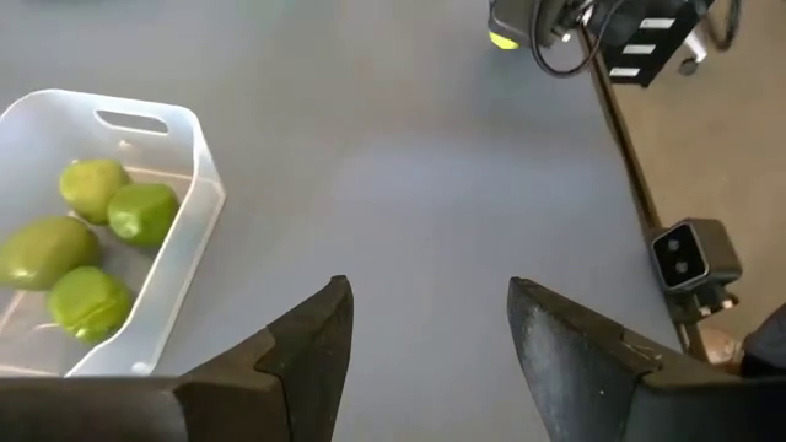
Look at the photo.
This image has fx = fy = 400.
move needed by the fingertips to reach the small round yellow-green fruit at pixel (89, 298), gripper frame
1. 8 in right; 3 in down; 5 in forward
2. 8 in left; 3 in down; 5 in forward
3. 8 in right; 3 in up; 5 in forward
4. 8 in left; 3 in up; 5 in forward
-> 2
